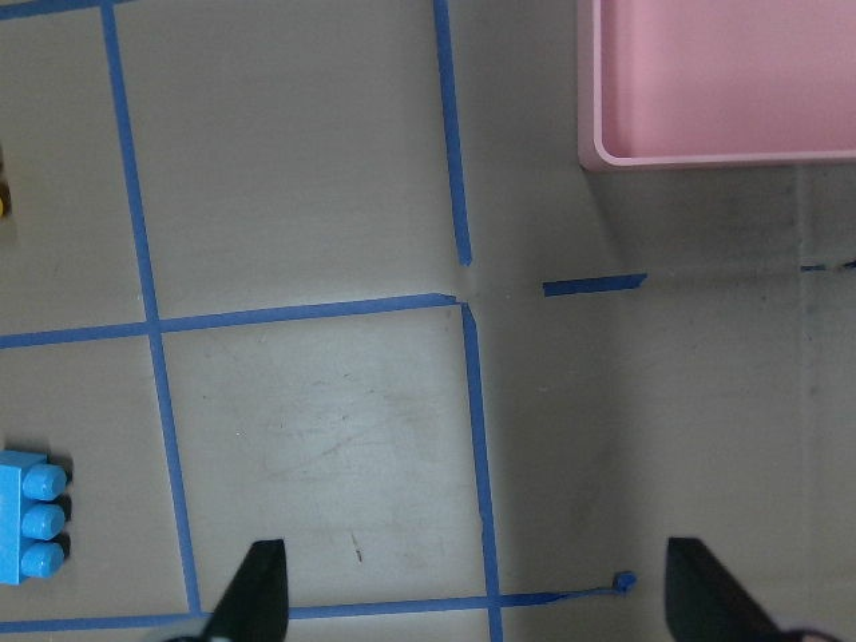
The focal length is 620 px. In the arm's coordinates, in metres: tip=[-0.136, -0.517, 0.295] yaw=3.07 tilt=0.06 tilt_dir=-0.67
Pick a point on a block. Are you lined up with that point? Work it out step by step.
Block: at (34, 482)
Where the gripper would land: (472, 367)
Offset right in the picture ≈ -0.331 m
Offset up in the picture ≈ -0.081 m
Picture right, in the arm's axes = (cos(yaw), sin(yaw)) = (cos(3.07), sin(3.07)) = (-0.997, 0.072)
Picture up, in the arm's axes = (-sin(yaw), cos(yaw)) = (-0.072, -0.997)
Move = offset right × picture right + offset up × picture up = -0.331 × (-0.997, 0.072) + (-0.081) × (-0.072, -0.997) = (0.336, 0.057) m
Target = tip + move = (-0.136, -0.517) + (0.336, 0.057) = (0.200, -0.460) m
Length of the move = √(0.336² + 0.057²) = 0.341 m
Lined up (within 0.02 m)? 0.341 ≥ 0.02, so no
